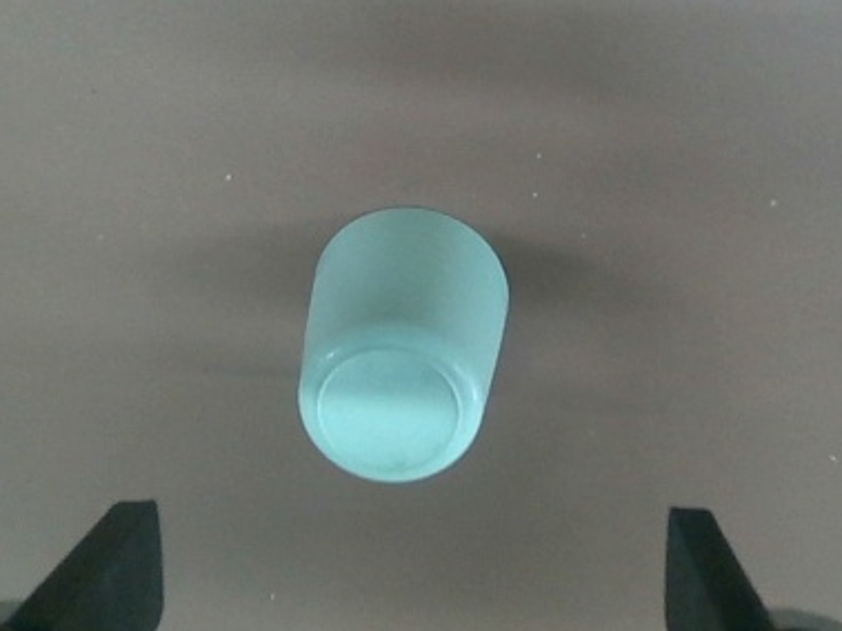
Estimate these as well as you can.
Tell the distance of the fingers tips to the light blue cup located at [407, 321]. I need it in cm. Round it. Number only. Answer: 10
